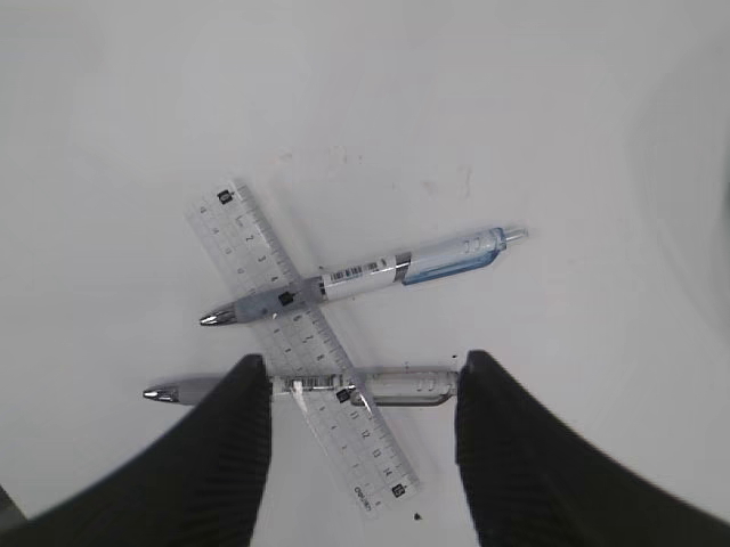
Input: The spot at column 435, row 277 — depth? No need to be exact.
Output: 0.25 meters
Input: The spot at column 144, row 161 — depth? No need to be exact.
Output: 0.25 meters
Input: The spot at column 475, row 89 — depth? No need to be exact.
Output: 0.25 meters
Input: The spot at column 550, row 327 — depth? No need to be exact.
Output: 0.26 meters
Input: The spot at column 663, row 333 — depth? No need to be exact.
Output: 0.27 meters
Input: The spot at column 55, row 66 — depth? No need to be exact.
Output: 0.24 meters
